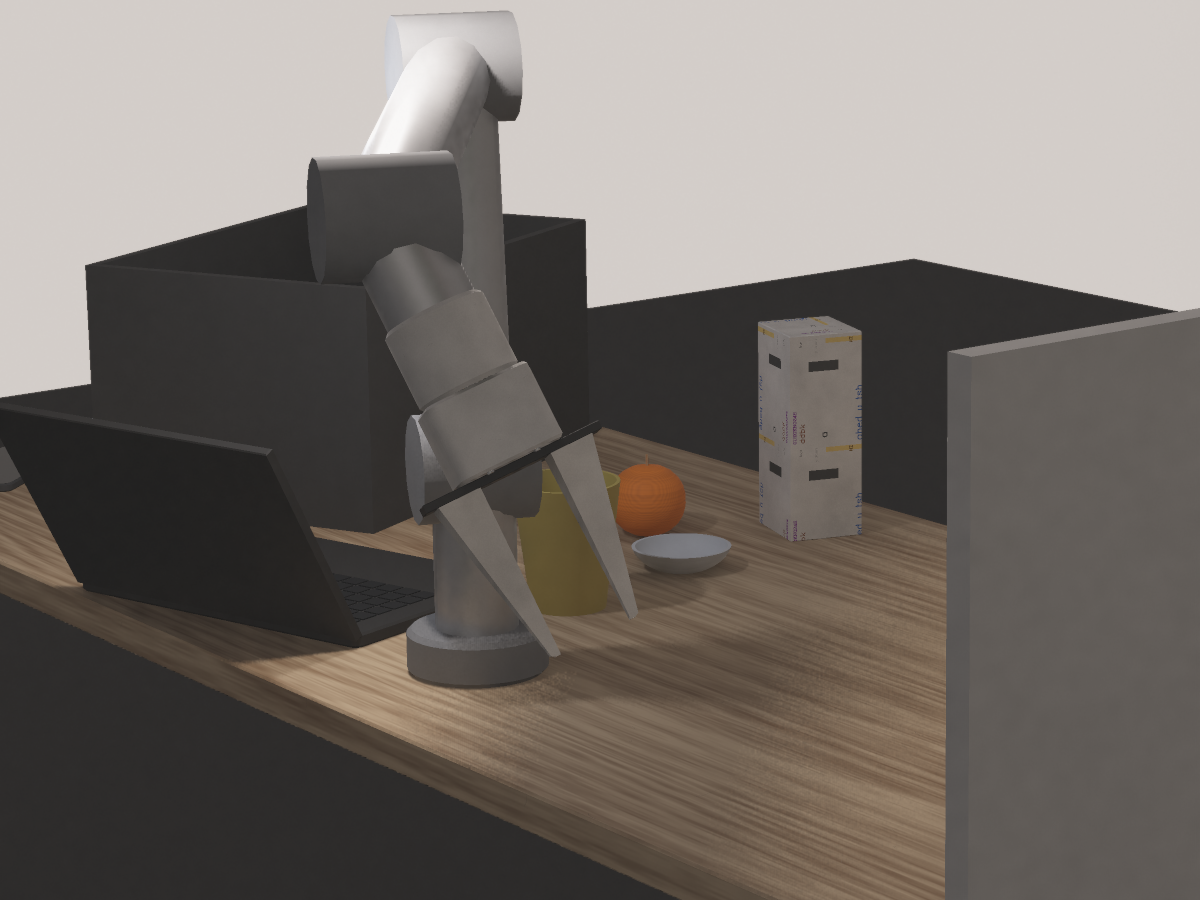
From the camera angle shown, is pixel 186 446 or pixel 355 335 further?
pixel 355 335

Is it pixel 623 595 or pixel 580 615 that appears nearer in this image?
pixel 623 595

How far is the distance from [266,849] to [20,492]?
1785mm

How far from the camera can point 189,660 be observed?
9.302ft

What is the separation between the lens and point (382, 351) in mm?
3149

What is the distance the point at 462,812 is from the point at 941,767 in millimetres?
2742

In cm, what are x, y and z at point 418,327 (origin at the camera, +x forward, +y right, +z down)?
(230.9, -11.7, -7.9)

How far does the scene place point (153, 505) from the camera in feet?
9.317

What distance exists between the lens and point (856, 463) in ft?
10.223

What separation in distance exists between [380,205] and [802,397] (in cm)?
84.9

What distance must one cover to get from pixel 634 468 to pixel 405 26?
60.7 centimetres

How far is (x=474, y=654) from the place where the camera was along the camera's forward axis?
8.829 feet

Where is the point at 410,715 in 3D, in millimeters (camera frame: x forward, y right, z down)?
(2637, -139, 195)

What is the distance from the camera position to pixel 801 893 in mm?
2256

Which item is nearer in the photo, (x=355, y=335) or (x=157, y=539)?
(x=157, y=539)

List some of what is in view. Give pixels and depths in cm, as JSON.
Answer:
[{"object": "bowl", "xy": [681, 552], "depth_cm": 305.8}, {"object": "laptop", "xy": [205, 531], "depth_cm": 282.2}]

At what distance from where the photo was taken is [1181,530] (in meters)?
2.127

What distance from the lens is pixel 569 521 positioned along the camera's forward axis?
286.4 centimetres
